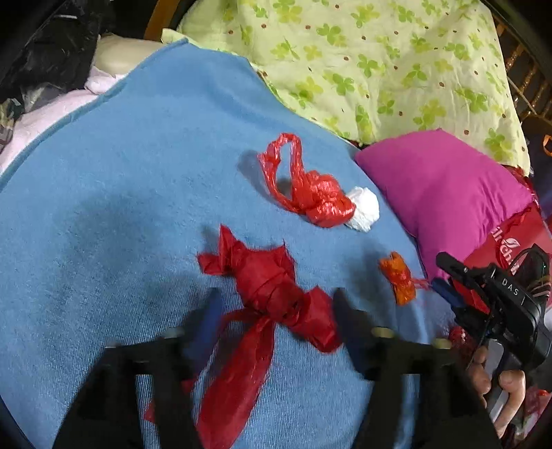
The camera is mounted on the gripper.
### which one is more distant the bright red crumpled bag seen at (317, 197) or the dark red knotted plastic bag seen at (273, 290)
the bright red crumpled bag

### Where along the depth axis is the blue blanket seen at (121, 207), counting from the camera?
0.147 metres

### Find the depth of the white paper ball seen at (364, 209).
0.260 metres

### depth from camera for the spot at pixel (371, 118)
0.679 metres

### How far away does the magenta pillow seen at (442, 193) sit from the point where this was shot?
0.306 metres

### Find which of the spot at pixel (213, 210) and the spot at pixel (259, 190) lies farther from the camera.
the spot at pixel (259, 190)

### Need depth of the spot at pixel (283, 241) from the camera.
0.209 metres

### From where this photo was taken, how far away is the orange wrapper seen at (400, 280)?
0.219 metres

